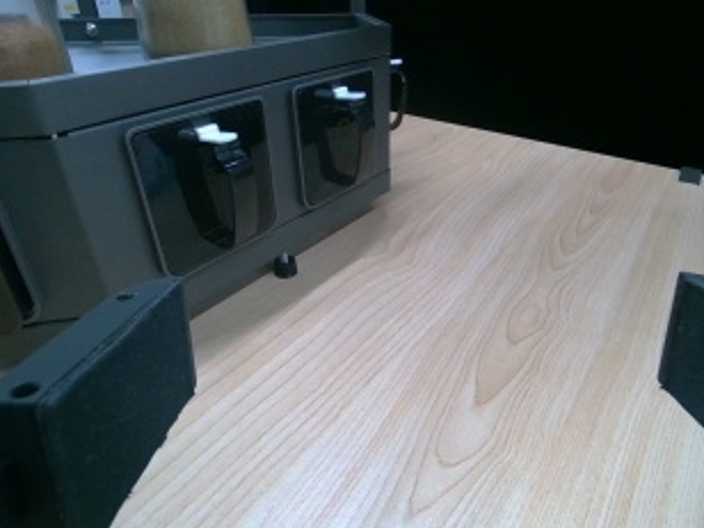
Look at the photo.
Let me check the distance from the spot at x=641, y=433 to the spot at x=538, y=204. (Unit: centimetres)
27.2cm
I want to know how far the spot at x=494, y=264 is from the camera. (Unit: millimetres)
341mm
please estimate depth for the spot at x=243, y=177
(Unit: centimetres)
23.5cm
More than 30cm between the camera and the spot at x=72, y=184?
nope
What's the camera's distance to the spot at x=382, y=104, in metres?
0.365m
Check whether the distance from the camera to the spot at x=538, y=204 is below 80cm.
yep
